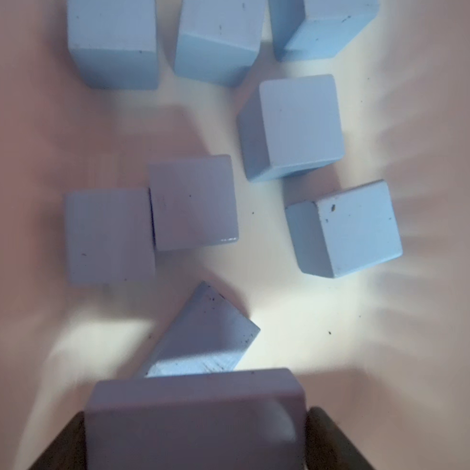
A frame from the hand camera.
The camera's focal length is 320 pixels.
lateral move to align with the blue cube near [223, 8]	Right: 0.9 centimetres.
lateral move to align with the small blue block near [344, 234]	Right: 5.5 centimetres.
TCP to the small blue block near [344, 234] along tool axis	4.8 centimetres.
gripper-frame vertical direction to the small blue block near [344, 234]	Up.
